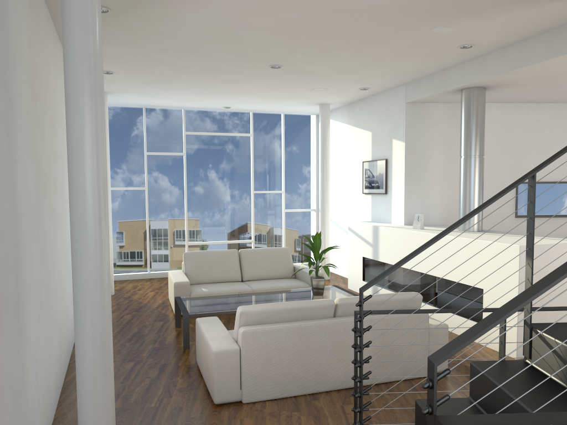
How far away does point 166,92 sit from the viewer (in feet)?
18.9

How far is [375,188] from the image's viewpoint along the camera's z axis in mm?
6058

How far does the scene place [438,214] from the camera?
18.1 feet

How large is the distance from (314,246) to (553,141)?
317 cm

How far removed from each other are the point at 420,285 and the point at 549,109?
261 cm

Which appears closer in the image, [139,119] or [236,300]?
[236,300]

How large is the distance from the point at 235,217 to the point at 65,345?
4.19m

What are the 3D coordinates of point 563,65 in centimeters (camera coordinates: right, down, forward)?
(216, -123, 379)

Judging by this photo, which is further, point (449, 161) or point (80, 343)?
point (449, 161)

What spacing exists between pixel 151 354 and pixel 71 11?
8.64 ft

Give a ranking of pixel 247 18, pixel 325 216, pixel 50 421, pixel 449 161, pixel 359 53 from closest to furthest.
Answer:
pixel 50 421
pixel 247 18
pixel 359 53
pixel 449 161
pixel 325 216

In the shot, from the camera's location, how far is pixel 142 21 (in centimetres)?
332

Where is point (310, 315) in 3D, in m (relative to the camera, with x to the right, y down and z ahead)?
(0.17, 0.57, 3.07)

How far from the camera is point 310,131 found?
303 inches

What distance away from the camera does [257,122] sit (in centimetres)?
742

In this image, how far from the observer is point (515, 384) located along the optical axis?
1916 mm

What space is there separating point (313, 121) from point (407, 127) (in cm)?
251

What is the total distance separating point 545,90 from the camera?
15.6ft

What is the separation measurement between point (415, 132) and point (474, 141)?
36.4 inches

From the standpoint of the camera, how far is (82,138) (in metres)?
1.91

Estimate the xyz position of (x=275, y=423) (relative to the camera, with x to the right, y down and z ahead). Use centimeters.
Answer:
(-4, 107, 266)

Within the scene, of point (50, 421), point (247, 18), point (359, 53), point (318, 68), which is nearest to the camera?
point (50, 421)

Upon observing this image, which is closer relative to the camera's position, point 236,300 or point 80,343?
point 80,343
